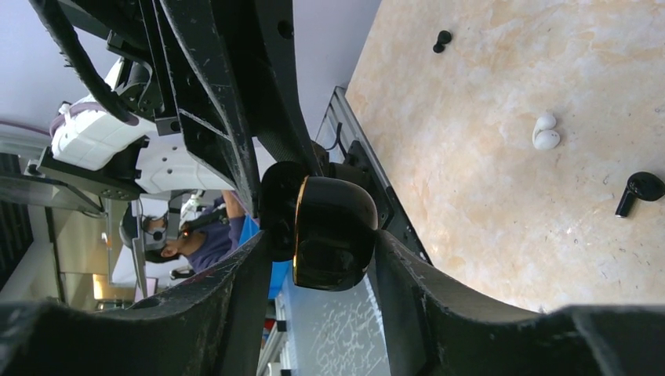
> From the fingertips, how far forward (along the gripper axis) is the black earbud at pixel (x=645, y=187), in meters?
Roughly 0.049 m.
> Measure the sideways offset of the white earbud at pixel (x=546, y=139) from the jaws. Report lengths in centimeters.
Best guess: 16.9 cm right.
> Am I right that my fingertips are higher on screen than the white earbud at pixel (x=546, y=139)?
No.
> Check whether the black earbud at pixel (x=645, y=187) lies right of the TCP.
Yes.
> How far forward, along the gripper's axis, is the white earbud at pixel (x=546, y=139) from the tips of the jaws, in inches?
Something like 4.6 in.
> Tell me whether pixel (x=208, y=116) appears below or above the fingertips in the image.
Pixel (x=208, y=116) appears above the fingertips in the image.
